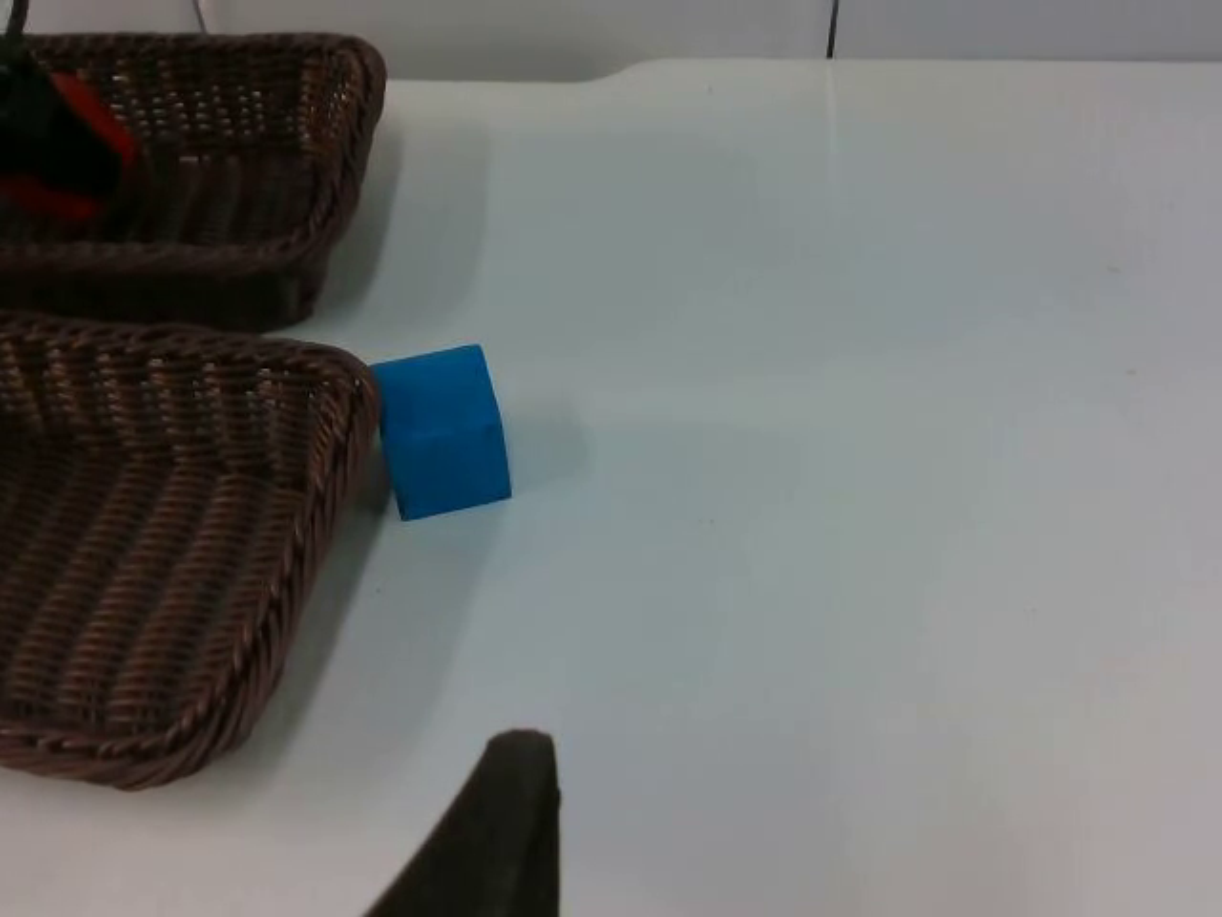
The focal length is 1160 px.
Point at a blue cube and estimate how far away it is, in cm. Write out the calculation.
Pixel: (443, 438)
Edge pixels: (426, 356), (457, 509)
Apparent span = √((457 − 426)² + (509 − 356)²) = 156 px
Real span ≈ 6.7 cm
Depth = focal length × real span / apparent span = 1160 × 6.7 / 156 = 49.8 cm
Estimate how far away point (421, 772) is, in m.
0.42
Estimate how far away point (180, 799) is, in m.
0.42
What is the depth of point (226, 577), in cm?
46.6
